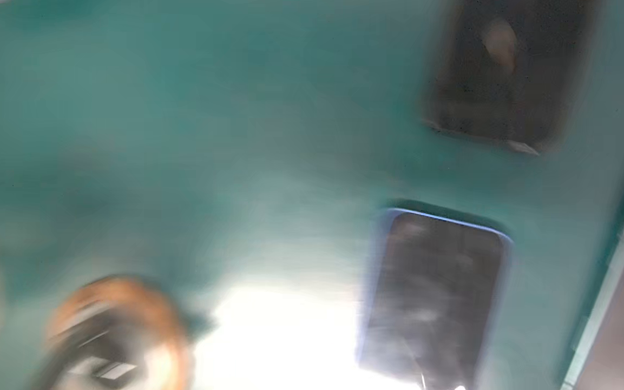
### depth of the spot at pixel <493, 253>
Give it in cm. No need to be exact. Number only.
20

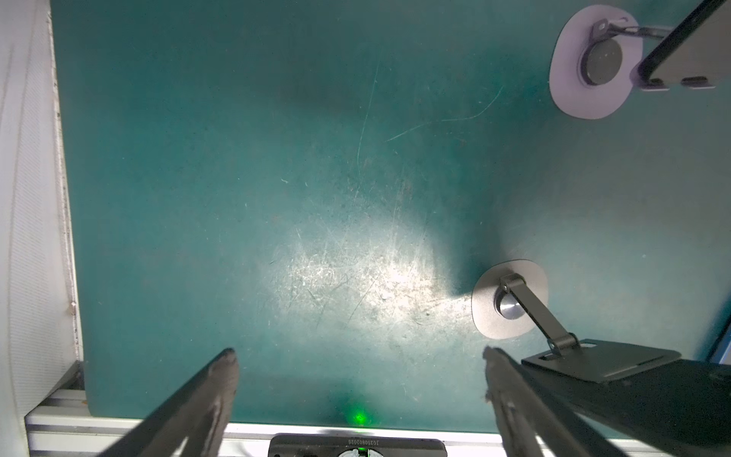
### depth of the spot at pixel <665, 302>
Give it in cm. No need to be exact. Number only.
28

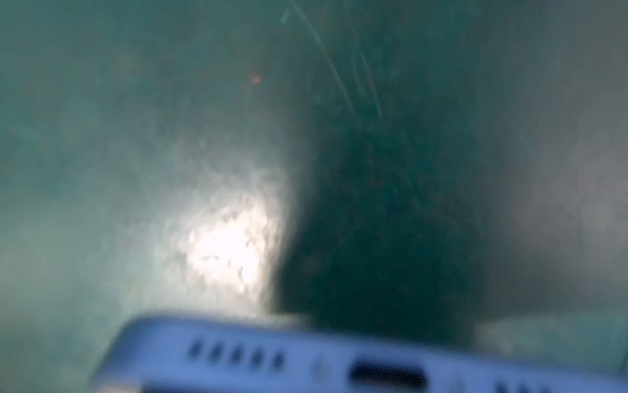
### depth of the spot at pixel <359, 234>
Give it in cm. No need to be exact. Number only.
10

